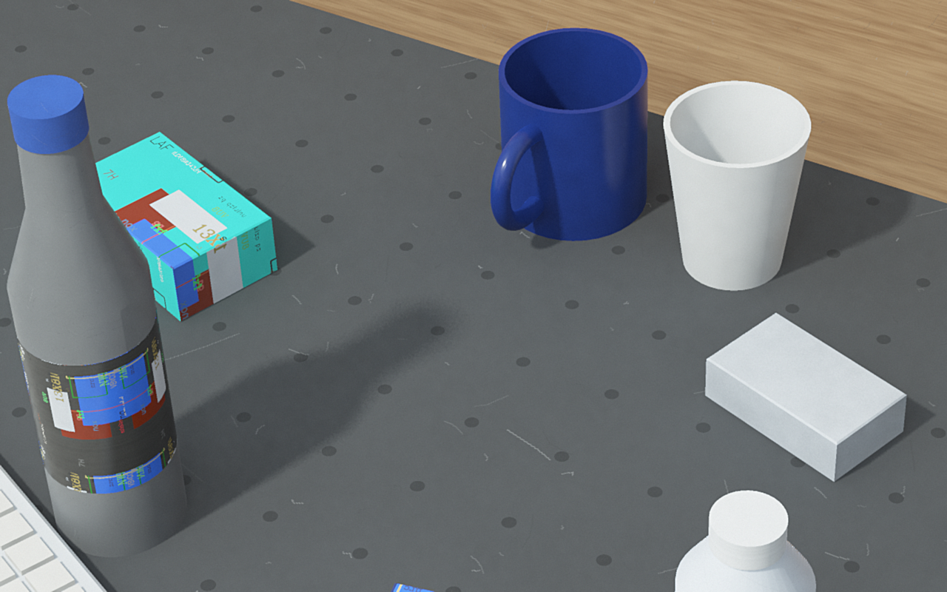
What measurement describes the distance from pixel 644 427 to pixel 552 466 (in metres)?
0.050

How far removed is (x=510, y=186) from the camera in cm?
121.5

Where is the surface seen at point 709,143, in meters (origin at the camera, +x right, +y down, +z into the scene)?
(0.118, -0.076, 1.235)

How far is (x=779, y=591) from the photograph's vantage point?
94.9cm

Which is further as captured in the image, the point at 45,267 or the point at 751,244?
the point at 751,244

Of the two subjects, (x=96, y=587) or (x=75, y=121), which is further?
(x=96, y=587)

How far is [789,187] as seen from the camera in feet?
3.914

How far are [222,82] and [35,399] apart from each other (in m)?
0.368

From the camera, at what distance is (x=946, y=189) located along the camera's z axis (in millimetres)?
1462

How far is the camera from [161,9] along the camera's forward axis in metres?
1.444

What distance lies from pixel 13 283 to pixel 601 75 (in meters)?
0.378

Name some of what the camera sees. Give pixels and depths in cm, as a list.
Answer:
- box (805, 396): 113.3 cm
- cup (733, 197): 118.3 cm

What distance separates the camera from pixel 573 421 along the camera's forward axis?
45.76 inches

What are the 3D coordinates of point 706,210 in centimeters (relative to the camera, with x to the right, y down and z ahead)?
(11.2, -4.1, 119.5)

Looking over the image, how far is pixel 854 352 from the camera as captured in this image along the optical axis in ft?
3.910

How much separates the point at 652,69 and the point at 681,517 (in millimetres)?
482

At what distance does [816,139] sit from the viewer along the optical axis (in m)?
1.493

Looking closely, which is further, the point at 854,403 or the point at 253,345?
the point at 253,345
